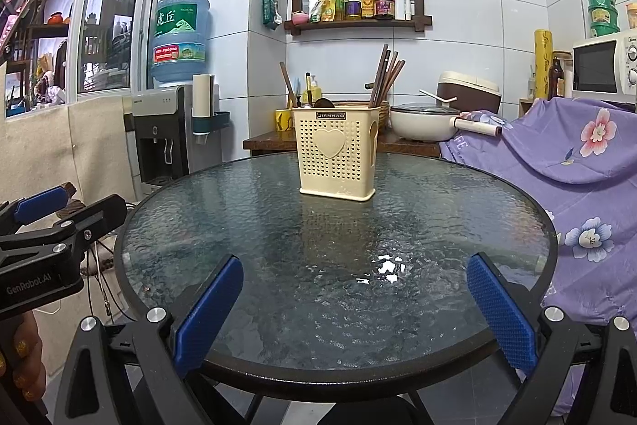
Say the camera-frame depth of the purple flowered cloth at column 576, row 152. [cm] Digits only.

68.4

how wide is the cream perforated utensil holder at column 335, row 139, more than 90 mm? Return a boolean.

true

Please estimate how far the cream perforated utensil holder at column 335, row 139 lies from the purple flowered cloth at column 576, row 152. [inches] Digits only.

30.3

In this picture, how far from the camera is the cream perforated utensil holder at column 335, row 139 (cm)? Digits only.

46.5

